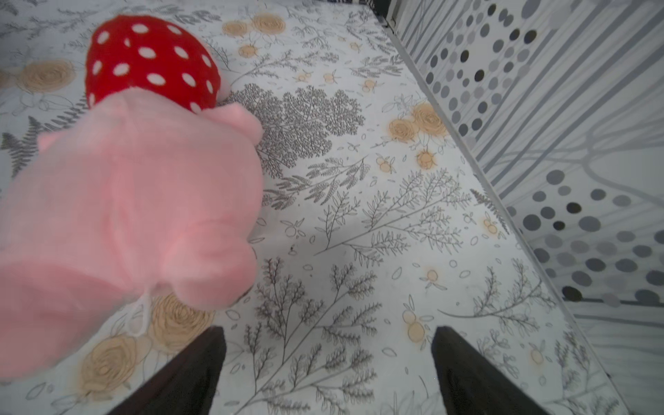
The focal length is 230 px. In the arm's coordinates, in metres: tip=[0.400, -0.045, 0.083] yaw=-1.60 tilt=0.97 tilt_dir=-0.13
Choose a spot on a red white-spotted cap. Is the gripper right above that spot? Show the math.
Red white-spotted cap: at (151, 64)
Going straight down, the gripper lands at: (314, 342)
Error right in the image ~ -0.108 m
Error up in the image ~ 0.132 m
Image right, in the arm's axes = (cos(yaw), sin(yaw)) = (cos(-1.60), sin(-1.60)) = (-0.029, -1.000)
Image up, in the arm's axes = (-sin(yaw), cos(yaw)) = (1.000, -0.029)
Move = error right * image right + error up * image up = -0.108 * (-0.029, -1.000) + 0.132 * (1.000, -0.029) = (0.135, 0.104) m
Target = tip + move = (0.400, -0.045) + (0.135, 0.104) = (0.535, 0.059) m
Length of the move = sqrt(0.135**2 + 0.104**2) = 0.170 m
Lined up (within 0.02 m)? 0.170 >= 0.02, so no
